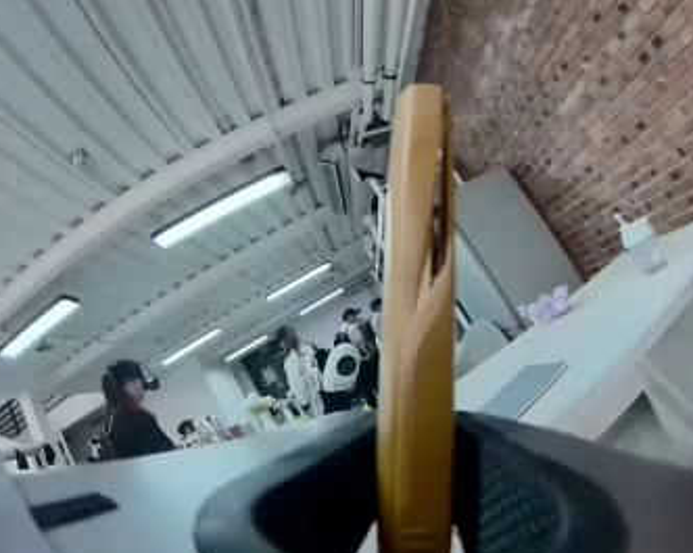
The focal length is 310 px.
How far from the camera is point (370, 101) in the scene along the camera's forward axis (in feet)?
7.389

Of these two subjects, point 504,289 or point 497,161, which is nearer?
point 504,289

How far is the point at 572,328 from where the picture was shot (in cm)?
76.3

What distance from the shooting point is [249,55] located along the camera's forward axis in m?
1.840

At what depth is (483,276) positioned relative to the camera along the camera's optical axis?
1.557 meters

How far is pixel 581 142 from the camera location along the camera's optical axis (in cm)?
115.7

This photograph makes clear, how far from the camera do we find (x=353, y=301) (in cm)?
592.9

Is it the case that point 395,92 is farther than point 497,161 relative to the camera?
Yes

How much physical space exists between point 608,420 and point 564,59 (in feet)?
4.777

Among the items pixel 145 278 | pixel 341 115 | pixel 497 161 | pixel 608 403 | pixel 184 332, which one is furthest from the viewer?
pixel 184 332

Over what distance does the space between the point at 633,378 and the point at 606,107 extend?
1.194 meters

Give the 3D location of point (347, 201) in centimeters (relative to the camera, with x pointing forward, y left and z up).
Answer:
(401.8, 0.4, 96.3)

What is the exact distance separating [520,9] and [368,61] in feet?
3.629

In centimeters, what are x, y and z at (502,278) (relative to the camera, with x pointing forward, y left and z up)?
(154.2, -82.2, -2.0)

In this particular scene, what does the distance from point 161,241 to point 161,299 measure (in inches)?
85.65

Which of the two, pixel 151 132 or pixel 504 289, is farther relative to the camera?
pixel 151 132

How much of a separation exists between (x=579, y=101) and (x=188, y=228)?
114.16 inches

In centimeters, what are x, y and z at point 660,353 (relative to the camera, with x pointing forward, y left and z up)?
(42.7, -60.8, -17.1)

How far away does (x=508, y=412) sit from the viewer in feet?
1.932

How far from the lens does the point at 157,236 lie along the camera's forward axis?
2.550m

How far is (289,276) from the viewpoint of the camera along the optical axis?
5401mm

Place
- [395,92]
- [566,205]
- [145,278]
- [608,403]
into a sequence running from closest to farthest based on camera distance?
[608,403] < [566,205] < [395,92] < [145,278]

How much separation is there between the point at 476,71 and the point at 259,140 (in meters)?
1.712
